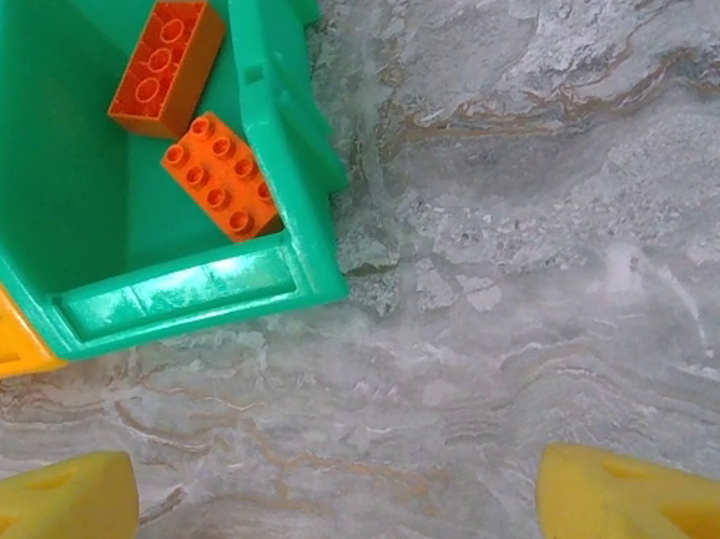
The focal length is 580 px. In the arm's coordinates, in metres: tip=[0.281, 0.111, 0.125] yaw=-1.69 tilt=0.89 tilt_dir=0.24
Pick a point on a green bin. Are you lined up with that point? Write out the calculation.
Green bin: at (62, 141)
Spot straight below the gripper: (469, 476)
Offset right in the picture: about -0.147 m
Offset up in the picture: about 0.135 m
Picture right, in the arm's axes = (cos(yaw), sin(yaw)) = (cos(-1.69), sin(-1.69)) = (-0.119, -0.993)
Picture up, in the arm's axes = (-sin(yaw), cos(yaw)) = (0.993, -0.119)
Move = offset right * picture right + offset up * picture up = -0.147 * (-0.119, -0.993) + 0.135 * (0.993, -0.119) = (0.152, 0.130) m
New position = tip + move = (0.281, 0.111) + (0.152, 0.130) = (0.433, 0.241) m
Length of the move = sqrt(0.152^2 + 0.130^2) = 0.200 m
Lined up (within 0.02 m)? 0.200 >= 0.02, so no
